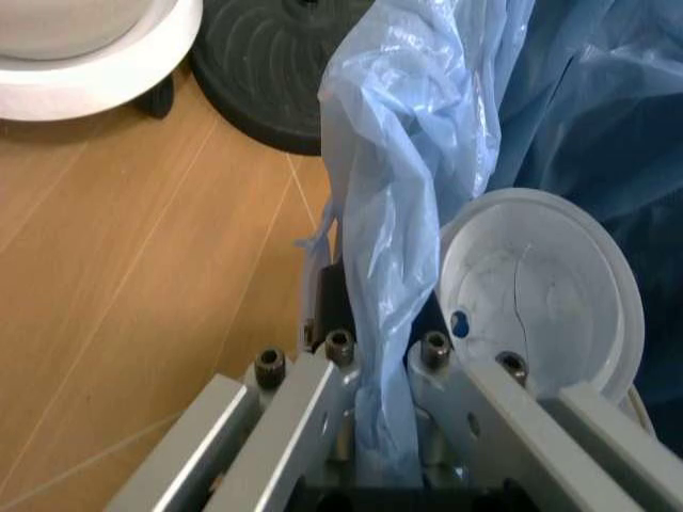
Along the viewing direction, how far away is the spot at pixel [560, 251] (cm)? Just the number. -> 15.2
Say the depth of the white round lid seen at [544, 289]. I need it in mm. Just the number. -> 153
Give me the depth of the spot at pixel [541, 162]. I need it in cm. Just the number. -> 19.1
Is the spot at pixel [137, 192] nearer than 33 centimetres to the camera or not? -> No
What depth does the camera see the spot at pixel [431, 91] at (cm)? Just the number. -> 9.2
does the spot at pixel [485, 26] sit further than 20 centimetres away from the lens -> No
